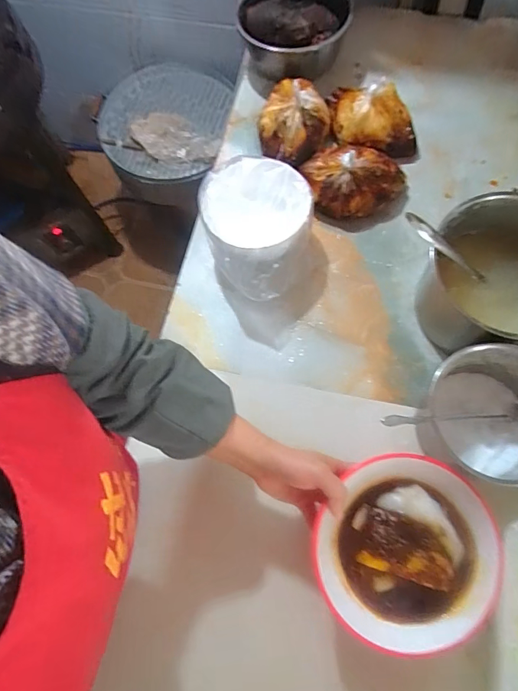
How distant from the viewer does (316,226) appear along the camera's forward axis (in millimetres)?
678

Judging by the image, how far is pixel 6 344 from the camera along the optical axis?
24.0 cm

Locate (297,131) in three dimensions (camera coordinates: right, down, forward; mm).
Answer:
(67, -353, 705)

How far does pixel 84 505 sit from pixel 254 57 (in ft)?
2.668

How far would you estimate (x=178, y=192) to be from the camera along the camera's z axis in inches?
51.58

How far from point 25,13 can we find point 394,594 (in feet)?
6.600

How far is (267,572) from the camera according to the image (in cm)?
50.0

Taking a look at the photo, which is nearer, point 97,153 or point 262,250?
point 262,250

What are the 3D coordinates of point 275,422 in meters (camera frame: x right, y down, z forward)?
(0.026, 0.116, 0.598)

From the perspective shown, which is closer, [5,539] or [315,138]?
[5,539]

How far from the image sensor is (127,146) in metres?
1.344

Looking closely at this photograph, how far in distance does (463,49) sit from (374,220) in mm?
436

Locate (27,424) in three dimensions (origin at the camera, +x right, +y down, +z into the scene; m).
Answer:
(-0.129, 0.045, 0.234)

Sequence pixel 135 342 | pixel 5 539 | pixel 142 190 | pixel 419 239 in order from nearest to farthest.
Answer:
pixel 5 539, pixel 135 342, pixel 419 239, pixel 142 190

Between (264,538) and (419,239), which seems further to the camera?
(419,239)

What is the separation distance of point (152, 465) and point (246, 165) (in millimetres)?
461

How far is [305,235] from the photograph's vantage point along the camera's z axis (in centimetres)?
63.6

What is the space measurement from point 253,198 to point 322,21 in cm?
39.2

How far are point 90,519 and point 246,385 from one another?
352 mm

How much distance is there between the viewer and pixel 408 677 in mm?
438

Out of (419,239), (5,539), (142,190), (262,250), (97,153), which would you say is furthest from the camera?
(97,153)

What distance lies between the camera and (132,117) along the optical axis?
1.358 meters

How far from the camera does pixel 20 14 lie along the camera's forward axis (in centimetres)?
152.8
